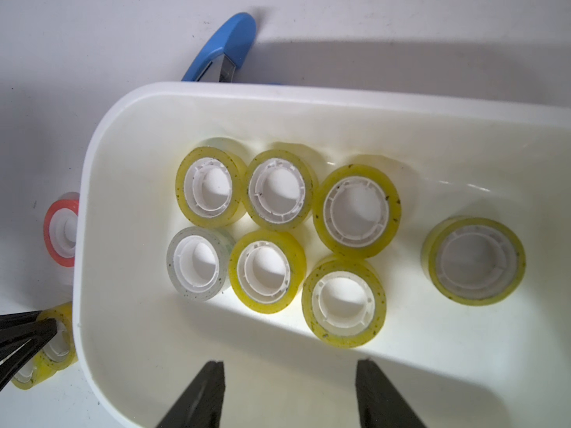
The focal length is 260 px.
From the fingertips, how far forward (along the gripper axis) is the blue clip?
1) 6 centimetres 2) 13 centimetres 3) 9 centimetres
2

Do you know how far the fingertips are from the speckled yellow roll at (264,287)?
1) 8 centimetres 2) 4 centimetres
1

sideways move needed to align with the blue clip?
1) 3 centimetres to the right 2) 3 centimetres to the left
2

